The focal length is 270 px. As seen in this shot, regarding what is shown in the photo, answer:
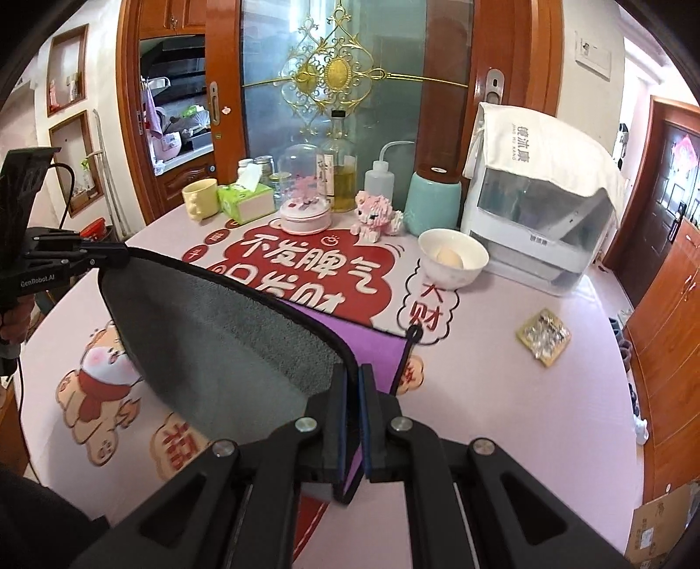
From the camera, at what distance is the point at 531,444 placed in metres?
0.222

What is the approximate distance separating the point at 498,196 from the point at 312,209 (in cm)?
34.3

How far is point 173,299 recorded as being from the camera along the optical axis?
0.575 feet

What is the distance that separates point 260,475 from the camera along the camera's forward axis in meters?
0.055

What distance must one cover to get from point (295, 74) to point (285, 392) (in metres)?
0.748

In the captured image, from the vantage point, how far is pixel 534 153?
0.887ft

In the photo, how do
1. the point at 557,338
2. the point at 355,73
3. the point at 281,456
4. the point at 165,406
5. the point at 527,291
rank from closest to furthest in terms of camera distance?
the point at 281,456 → the point at 165,406 → the point at 557,338 → the point at 527,291 → the point at 355,73

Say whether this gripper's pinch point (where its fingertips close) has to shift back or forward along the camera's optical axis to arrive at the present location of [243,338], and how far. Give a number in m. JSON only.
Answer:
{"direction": "forward", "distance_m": 0.025}

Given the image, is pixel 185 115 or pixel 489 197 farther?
pixel 185 115

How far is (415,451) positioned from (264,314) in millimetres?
124

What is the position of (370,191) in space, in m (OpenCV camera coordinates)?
(0.041, -0.226, 0.523)

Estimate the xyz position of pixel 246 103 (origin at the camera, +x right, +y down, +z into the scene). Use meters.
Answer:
(-0.307, -0.581, 0.585)

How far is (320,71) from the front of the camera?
1.567ft

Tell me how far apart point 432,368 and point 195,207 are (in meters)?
0.593

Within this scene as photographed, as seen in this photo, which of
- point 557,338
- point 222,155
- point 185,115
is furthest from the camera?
point 185,115

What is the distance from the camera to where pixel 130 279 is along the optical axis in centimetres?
18.2

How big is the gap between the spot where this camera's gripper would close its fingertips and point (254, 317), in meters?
0.074

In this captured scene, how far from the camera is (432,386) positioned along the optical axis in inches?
11.33

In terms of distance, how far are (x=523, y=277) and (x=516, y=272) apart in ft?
0.053

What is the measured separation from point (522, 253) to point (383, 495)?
0.414m

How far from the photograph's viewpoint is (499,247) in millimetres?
406

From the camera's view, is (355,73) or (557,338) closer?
(557,338)

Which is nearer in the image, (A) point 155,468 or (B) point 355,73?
(A) point 155,468

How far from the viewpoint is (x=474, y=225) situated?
0.399 m

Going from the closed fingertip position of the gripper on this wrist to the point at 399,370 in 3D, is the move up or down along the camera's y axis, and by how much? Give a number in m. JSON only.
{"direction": "down", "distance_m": 0.044}

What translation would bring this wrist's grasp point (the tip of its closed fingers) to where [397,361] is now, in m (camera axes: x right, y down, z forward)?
(0.054, 0.035, 0.178)

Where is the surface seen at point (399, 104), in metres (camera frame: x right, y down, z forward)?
(0.108, -0.439, 0.473)
